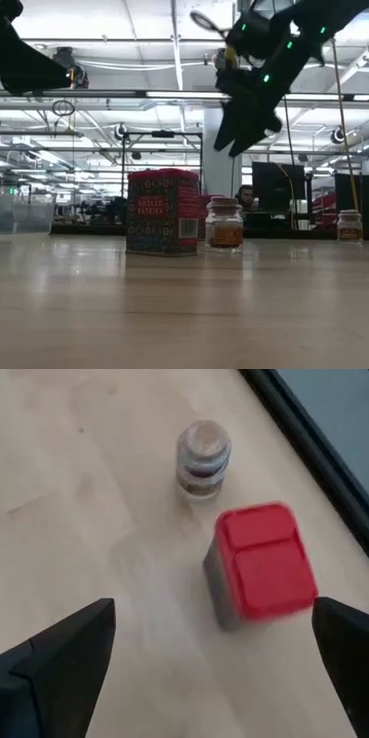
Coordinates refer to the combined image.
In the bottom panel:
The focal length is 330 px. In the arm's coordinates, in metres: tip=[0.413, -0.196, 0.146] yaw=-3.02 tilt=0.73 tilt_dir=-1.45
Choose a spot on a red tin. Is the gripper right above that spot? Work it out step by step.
Red tin: pixel (261, 569)
Where the gripper would land: (195, 652)
Offset right in the picture ~ 0.035 m
Offset up in the picture ~ 0.037 m
Picture right, in the arm's axes = (cos(yaw), sin(yaw)) = (cos(-3.02), sin(-3.02)) = (-0.993, -0.121)
Picture up, in the arm's axes = (-sin(yaw), cos(yaw)) = (0.121, -0.993)
Move = offset right * picture right + offset up * picture up = 0.035 * (-0.993, -0.121) + 0.037 * (0.121, -0.993) = (-0.030, -0.041) m
Target = tip + move = (0.413, -0.196) + (-0.030, -0.041) = (0.383, -0.237) m
Distance to move = sqrt((-0.030)**2 + (-0.041)**2) = 0.051 m
Lined up (within 0.02 m)? 0.051 >= 0.02, so no
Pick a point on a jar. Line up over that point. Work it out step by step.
Jar: pixel (205, 455)
Where the gripper would land: (195, 652)
Offset right in the picture ~ 0.006 m
Offset up in the picture ~ 0.126 m
Picture right, in the arm's axes = (cos(yaw), sin(yaw)) = (cos(-3.02), sin(-3.02)) = (-0.993, -0.121)
Picture up, in the arm's axes = (-sin(yaw), cos(yaw)) = (0.121, -0.993)
Move = offset right * picture right + offset up * picture up = 0.006 * (-0.993, -0.121) + 0.126 * (0.121, -0.993) = (0.009, -0.126) m
Target = tip + move = (0.413, -0.196) + (0.009, -0.126) = (0.422, -0.322) m
Distance to move = sqrt(0.009**2 + (-0.126)**2) = 0.126 m
Already lined up (within 0.02 m)? 0.126 >= 0.02, so no
